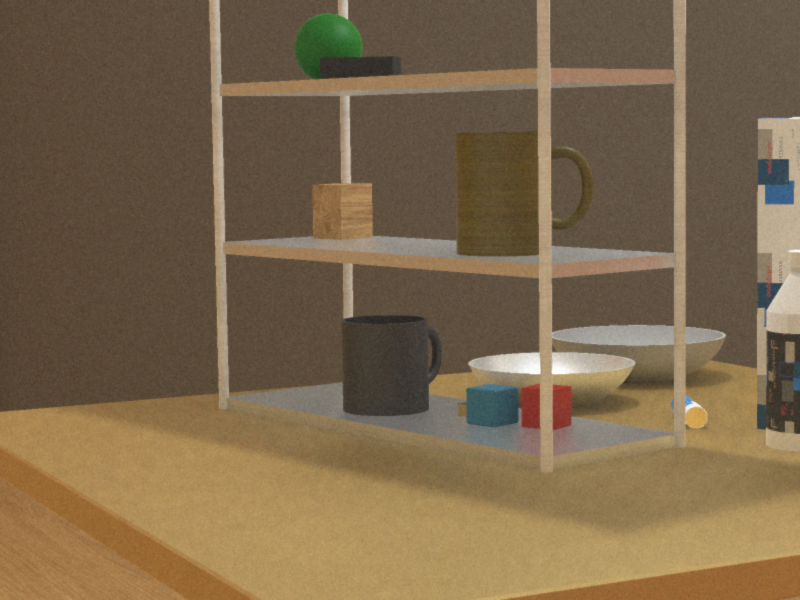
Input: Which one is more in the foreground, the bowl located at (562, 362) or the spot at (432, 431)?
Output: the spot at (432, 431)
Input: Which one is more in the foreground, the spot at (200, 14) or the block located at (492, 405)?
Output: the block located at (492, 405)
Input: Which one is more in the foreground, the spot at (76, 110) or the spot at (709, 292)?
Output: the spot at (709, 292)
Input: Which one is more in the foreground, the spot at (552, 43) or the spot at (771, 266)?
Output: the spot at (771, 266)
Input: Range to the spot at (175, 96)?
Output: 5.53 metres
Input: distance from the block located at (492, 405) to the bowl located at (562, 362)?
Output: 0.29 metres
